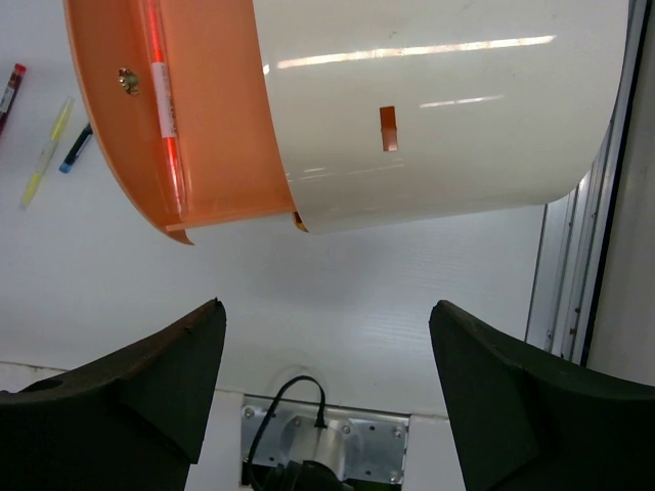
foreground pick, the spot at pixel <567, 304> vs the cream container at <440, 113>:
The cream container at <440, 113>.
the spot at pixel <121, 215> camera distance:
0.481 meters.
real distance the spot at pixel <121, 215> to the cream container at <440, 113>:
0.422 meters.
